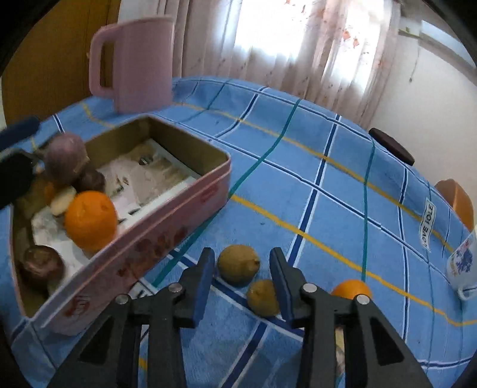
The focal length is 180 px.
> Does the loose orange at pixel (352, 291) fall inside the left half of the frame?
No.
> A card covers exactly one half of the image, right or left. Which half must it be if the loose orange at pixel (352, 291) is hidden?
Right.
